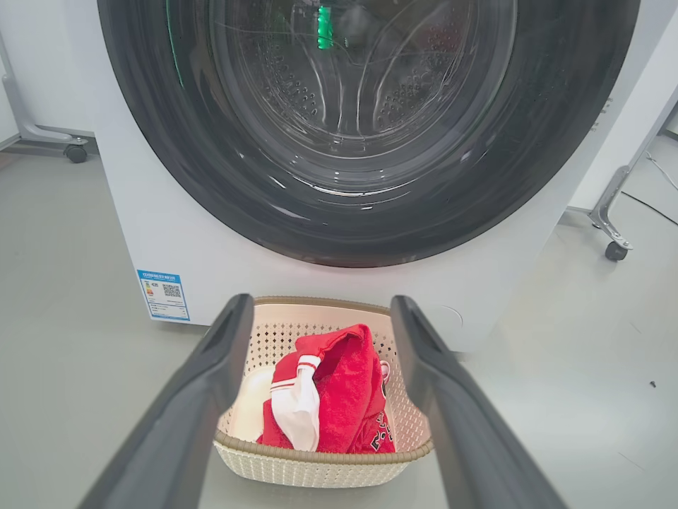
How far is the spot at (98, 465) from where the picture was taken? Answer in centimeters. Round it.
37 cm
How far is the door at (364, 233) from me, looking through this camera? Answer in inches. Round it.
16 in
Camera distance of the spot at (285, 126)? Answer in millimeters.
399 mm
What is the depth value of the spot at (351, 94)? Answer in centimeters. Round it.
40 cm
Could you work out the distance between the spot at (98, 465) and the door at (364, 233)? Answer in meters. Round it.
0.41 m
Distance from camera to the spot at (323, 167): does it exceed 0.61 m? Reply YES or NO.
NO
